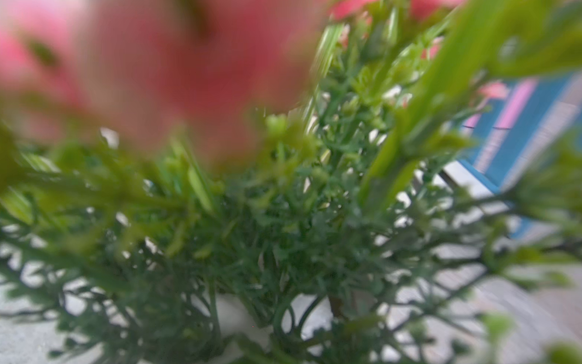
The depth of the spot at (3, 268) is 0.070 meters.
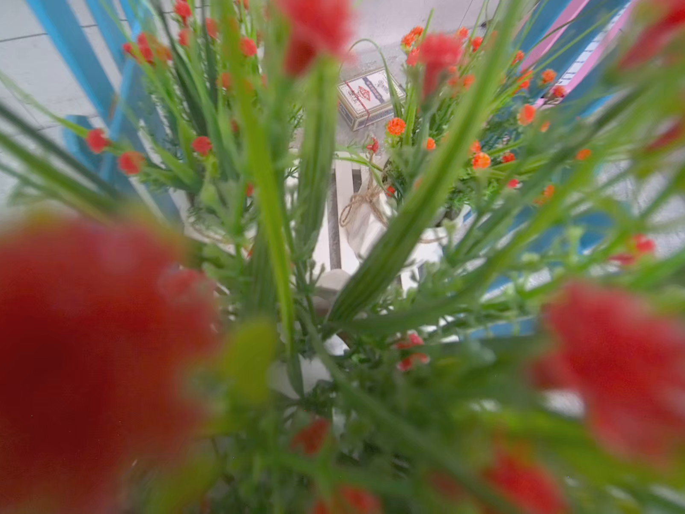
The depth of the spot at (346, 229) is 0.312 meters.
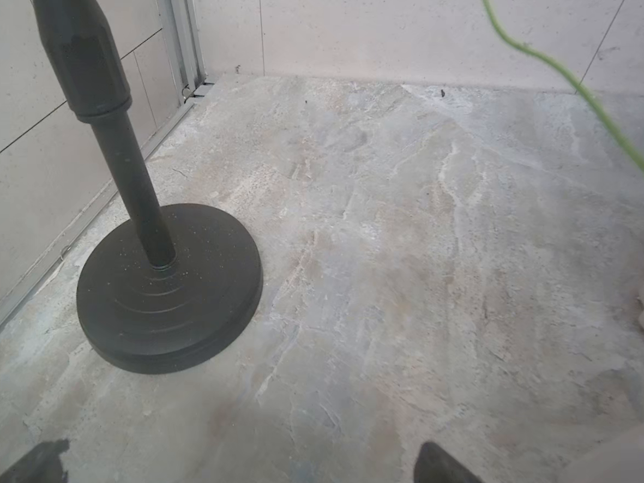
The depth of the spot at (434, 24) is 0.385 meters.
